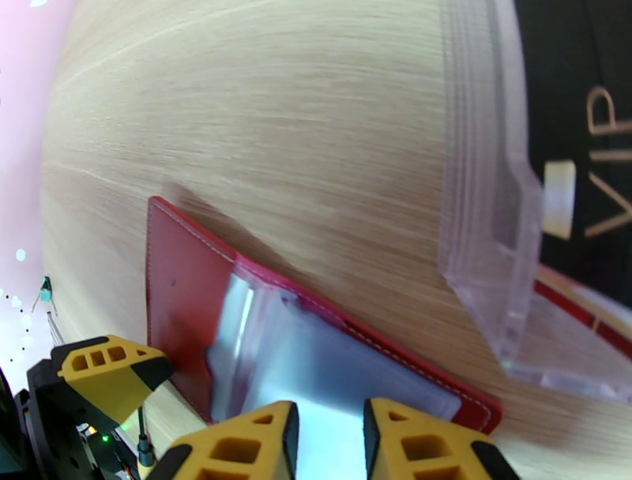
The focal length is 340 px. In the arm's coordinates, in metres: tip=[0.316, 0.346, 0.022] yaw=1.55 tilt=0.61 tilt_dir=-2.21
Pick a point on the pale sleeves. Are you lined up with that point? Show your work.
Pale sleeves: pixel (316, 370)
Going straight down, the gripper lands at: (351, 395)
Offset right in the picture ≈ -0.013 m
Offset up in the picture ≈ 0.007 m
Picture right, in the arm's axes = (cos(yaw), sin(yaw)) = (cos(1.55), sin(1.55)) = (0.021, 1.000)
Picture up, in the arm's axes = (-sin(yaw), cos(yaw)) = (-1.000, 0.021)
Move = offset right * picture right + offset up * picture up = -0.013 * (0.021, 1.000) + 0.007 * (-1.000, 0.021) = (-0.007, -0.013) m
Target = tip + move = (0.316, 0.346) + (-0.007, -0.013) = (0.309, 0.333) m
Length of the move = sqrt((-0.007)^2 + (-0.013)^2) = 0.015 m
Lined up (within 0.02 m)? 0.015 < 0.02, so yes
